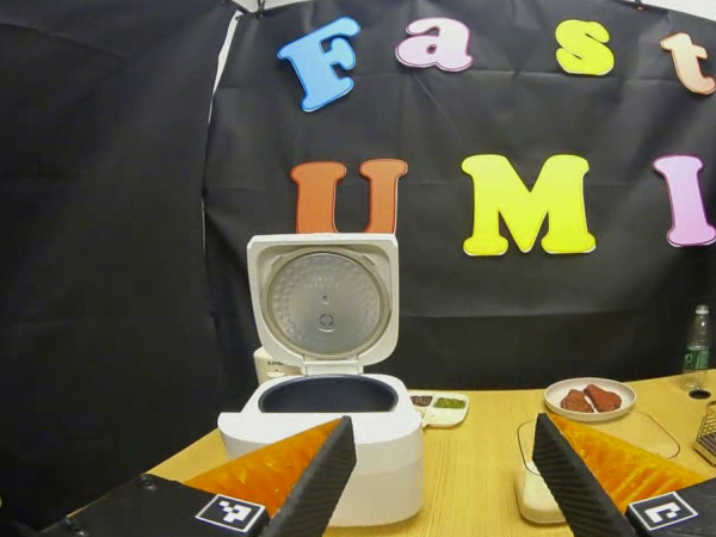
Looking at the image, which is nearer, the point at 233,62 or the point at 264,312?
the point at 264,312

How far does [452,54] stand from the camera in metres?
0.884

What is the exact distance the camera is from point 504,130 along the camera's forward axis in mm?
868

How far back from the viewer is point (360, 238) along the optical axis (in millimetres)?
549

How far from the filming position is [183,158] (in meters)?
0.910

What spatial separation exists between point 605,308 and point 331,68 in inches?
41.65

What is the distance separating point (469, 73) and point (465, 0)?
0.331m

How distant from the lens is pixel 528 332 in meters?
0.854

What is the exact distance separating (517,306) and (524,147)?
464 mm

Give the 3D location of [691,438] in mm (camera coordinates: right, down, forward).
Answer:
(505, 332, 376)

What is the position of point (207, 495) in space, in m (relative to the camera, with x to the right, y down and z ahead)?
(-0.045, 0.067, 0.079)

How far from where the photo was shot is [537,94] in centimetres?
83.6

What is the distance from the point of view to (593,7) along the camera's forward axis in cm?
74.5

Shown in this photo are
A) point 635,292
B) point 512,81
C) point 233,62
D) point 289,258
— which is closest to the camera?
point 289,258

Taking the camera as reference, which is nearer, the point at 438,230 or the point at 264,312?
the point at 264,312

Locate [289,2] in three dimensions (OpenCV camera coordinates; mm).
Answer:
(-314, -1003, 994)

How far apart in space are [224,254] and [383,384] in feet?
2.183

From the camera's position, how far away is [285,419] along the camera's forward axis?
1.257ft

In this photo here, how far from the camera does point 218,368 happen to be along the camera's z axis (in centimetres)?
98.7

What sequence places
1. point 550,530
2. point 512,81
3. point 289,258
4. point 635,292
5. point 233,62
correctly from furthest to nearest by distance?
1. point 233,62
2. point 512,81
3. point 635,292
4. point 289,258
5. point 550,530

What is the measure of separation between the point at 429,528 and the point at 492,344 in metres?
0.609

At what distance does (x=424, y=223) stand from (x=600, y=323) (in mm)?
536

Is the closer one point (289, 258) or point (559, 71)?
point (289, 258)
